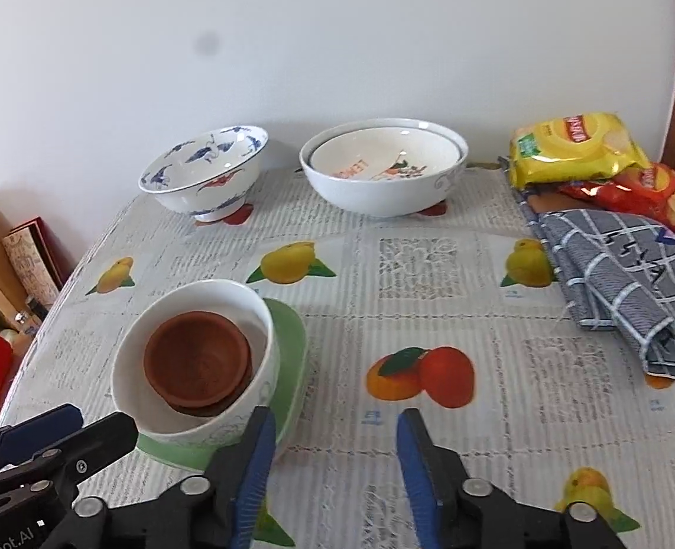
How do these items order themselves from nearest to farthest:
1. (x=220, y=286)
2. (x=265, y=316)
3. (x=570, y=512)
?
(x=570, y=512)
(x=265, y=316)
(x=220, y=286)

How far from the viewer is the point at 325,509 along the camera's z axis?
198 millimetres

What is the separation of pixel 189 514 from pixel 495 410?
0.230m

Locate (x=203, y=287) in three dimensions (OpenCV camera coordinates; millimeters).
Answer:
(-98, 8, 256)

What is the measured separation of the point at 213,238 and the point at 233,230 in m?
0.026

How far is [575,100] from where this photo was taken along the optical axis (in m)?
0.425

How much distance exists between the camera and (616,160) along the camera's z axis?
31.8 cm

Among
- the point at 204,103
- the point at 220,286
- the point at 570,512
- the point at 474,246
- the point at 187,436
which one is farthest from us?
the point at 204,103

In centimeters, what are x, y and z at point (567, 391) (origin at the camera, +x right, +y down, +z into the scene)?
(18.0, 8.4, 23.2)

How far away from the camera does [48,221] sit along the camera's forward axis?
24.80 inches

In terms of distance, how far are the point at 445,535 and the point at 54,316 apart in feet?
1.699

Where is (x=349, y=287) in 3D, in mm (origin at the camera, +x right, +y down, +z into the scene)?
(11, 12, 339)

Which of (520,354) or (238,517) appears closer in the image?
(238,517)

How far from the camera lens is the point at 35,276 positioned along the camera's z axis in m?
0.654

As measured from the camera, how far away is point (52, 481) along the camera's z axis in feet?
0.247

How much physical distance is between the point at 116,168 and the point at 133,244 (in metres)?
0.216

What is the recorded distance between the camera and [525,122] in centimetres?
46.8

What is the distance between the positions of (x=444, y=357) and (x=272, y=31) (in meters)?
0.465

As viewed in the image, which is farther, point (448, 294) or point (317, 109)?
point (317, 109)

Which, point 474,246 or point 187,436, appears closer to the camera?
point 187,436

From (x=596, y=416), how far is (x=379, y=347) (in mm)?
187

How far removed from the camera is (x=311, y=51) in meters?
0.438

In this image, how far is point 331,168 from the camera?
45.6 cm
